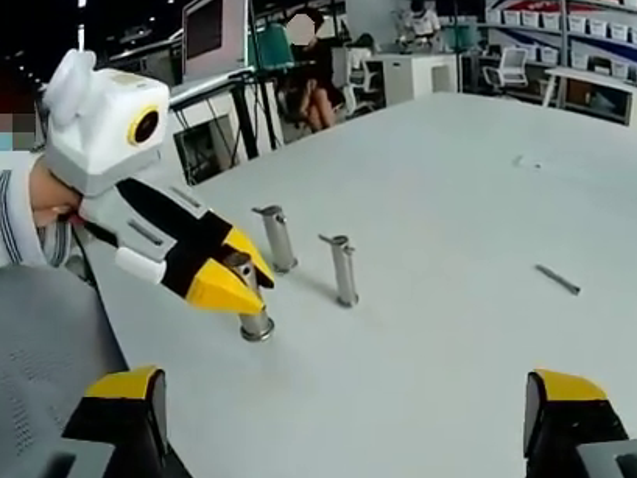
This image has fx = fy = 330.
The spot at x=449, y=291 lies at a distance from the held pin at x=257, y=324 of about sixteen centimetres.
The depth at the held pin at x=257, y=324 is twenty-four centimetres.
Seen from the camera, the spot at x=112, y=49 lies at a depth of three hundred eighty-two centimetres.
In this image, the depth of the spot at x=536, y=11 is roughly three hundred eleven centimetres.
Between the spot at x=438, y=296 and the spot at x=564, y=396, the greater distance from the camera belongs to the spot at x=438, y=296.
The depth of the spot at x=282, y=411 is twenty centimetres.
